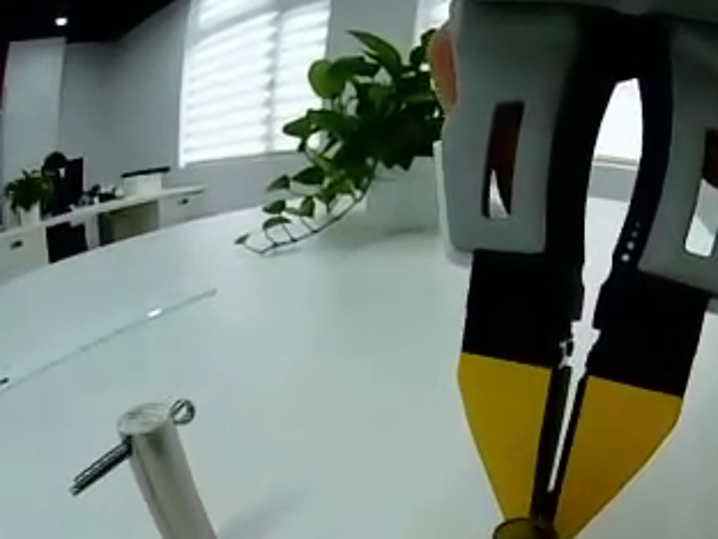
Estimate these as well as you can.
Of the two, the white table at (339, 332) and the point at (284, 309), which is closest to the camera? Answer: the white table at (339, 332)
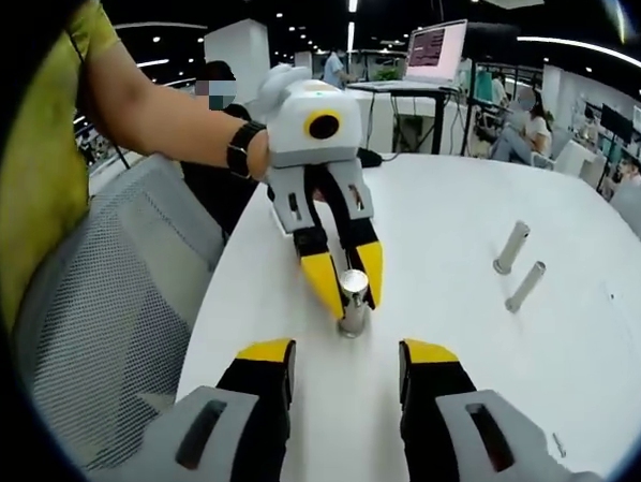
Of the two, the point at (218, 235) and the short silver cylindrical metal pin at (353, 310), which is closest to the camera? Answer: the short silver cylindrical metal pin at (353, 310)
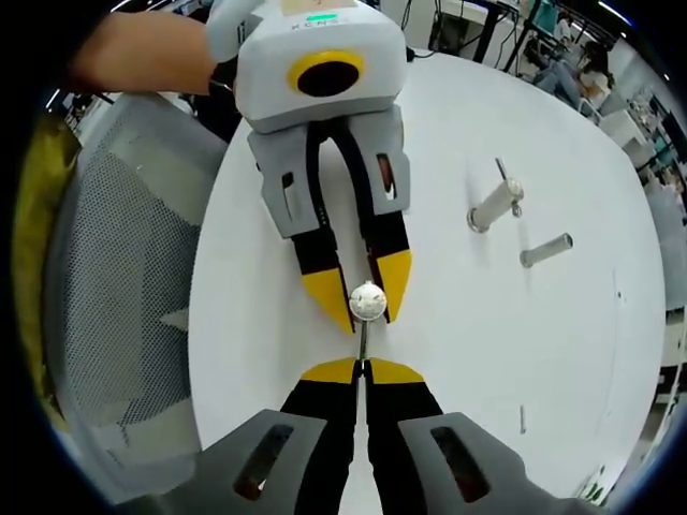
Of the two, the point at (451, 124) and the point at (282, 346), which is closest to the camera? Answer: the point at (282, 346)
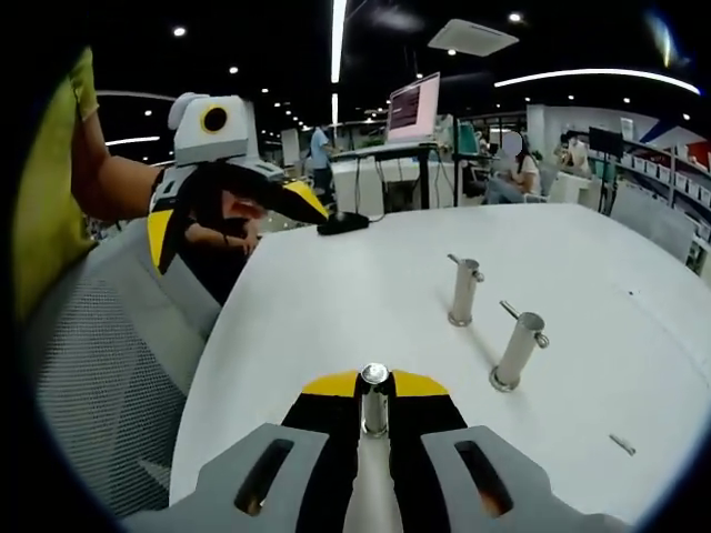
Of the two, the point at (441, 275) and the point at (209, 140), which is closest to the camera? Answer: the point at (209, 140)
